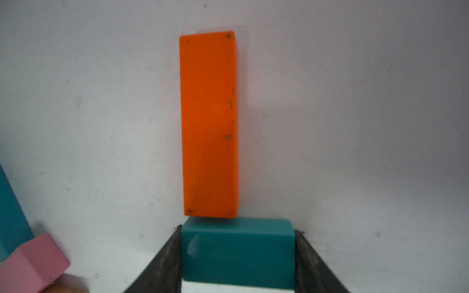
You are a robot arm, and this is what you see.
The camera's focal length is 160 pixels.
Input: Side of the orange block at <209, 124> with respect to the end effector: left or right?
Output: Looks like left.
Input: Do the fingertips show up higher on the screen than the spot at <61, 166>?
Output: No.
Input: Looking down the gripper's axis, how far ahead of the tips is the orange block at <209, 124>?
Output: Approx. 1.5 cm.
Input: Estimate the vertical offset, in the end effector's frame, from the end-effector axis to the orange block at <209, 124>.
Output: The orange block at <209, 124> is 6.0 cm up.
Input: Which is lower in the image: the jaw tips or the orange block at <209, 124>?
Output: In the image, the jaw tips appear lower than the orange block at <209, 124>.
